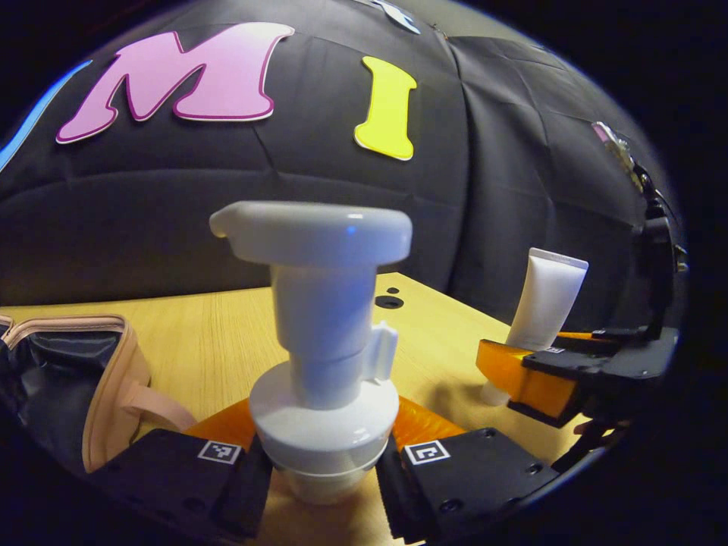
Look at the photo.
Q1. What distance is the point at (x=465, y=235) from the camera at (centimeters)? Roughly is fine.
A1. Approximately 64 centimetres.

Q2. What distance is the point at (x=411, y=197) from the camera at (centimeters)? Roughly is fine.
A2. Approximately 48 centimetres.

Q3. What distance is the point at (x=187, y=365) from the camera at (centimeters)? Roughly is fine.
A3. Approximately 18 centimetres.

Q4. What distance is the white pump bottle at (x=318, y=334) from the camera at (centimeters)? Roughly is fine.
A4. Approximately 6 centimetres.

Q5. What distance is the point at (x=512, y=211) from the camera at (centimeters)? Roughly is fine.
A5. Approximately 54 centimetres.

